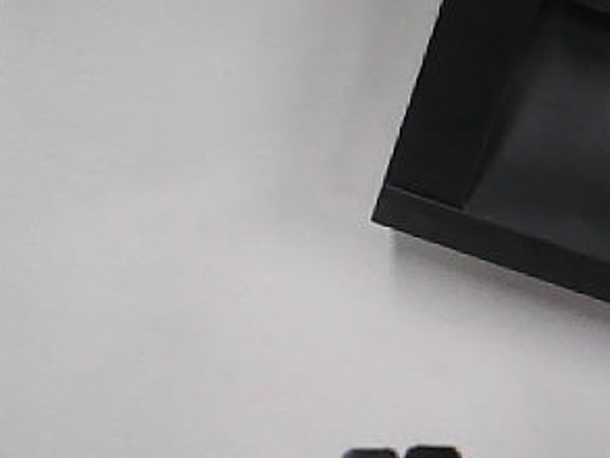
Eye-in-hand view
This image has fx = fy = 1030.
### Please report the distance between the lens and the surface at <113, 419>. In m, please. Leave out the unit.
0.623

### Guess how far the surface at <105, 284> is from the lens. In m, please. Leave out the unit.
0.579

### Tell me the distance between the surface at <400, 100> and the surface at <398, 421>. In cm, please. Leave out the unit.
18.9

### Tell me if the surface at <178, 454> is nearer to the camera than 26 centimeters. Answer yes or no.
no

